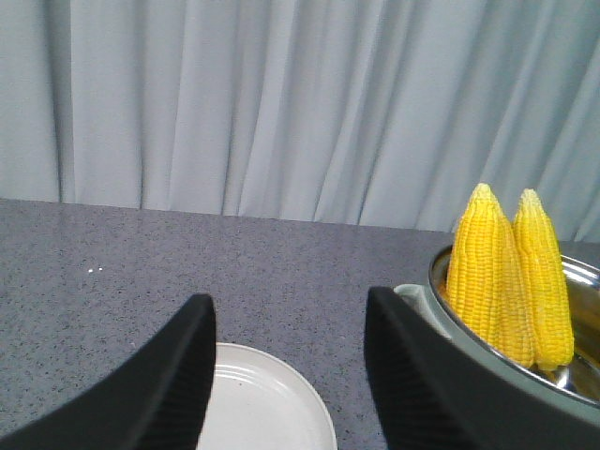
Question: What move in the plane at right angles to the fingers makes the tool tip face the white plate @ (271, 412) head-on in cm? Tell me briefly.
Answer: About 1.2 centimeters to the left and 25.5 centimeters down.

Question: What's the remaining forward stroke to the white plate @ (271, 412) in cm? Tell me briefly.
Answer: The white plate @ (271, 412): 22.2 centimeters.

